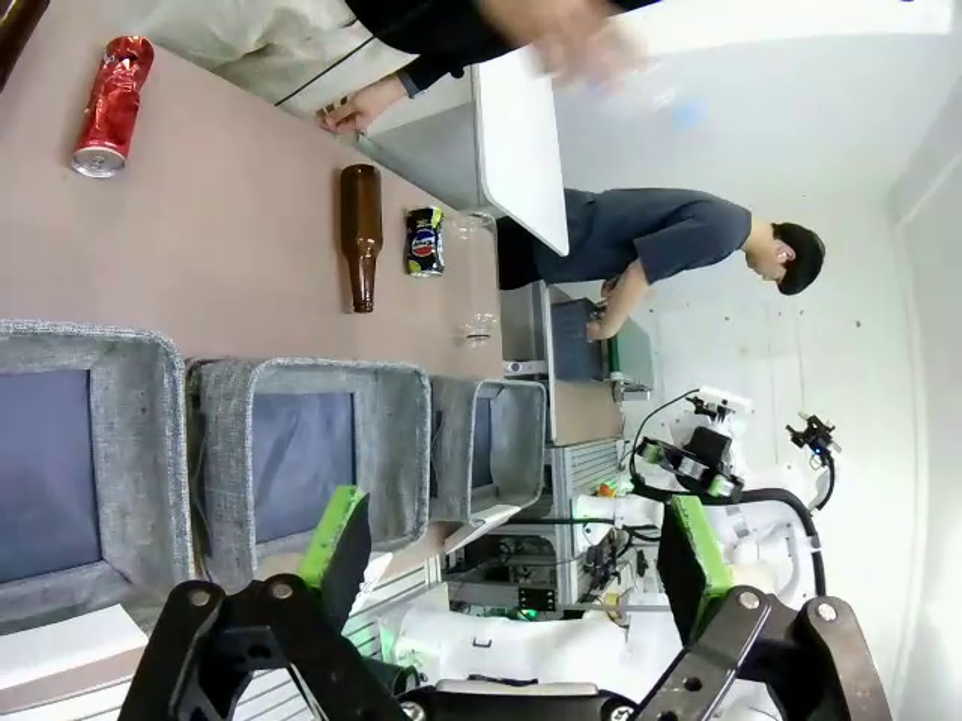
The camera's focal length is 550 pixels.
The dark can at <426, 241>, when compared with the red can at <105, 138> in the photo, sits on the right.
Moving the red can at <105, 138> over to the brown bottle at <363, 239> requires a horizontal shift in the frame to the right.
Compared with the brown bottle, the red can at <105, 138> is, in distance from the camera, closer.
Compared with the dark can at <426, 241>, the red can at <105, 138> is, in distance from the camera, closer.
